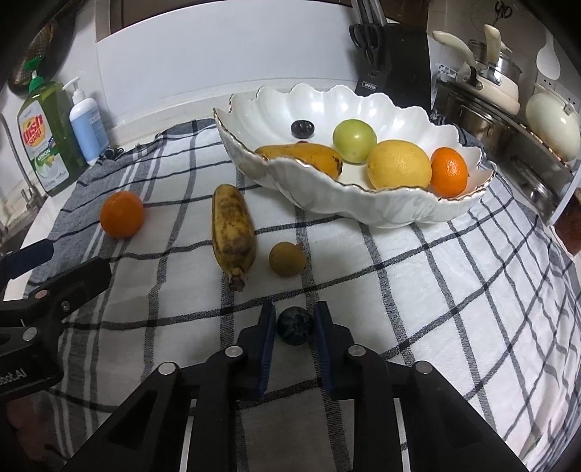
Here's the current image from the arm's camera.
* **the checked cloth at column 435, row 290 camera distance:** 14.2 cm
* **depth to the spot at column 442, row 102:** 36.4 cm
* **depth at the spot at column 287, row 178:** 12.2 cm
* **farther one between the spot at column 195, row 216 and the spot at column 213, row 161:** the spot at column 213, row 161
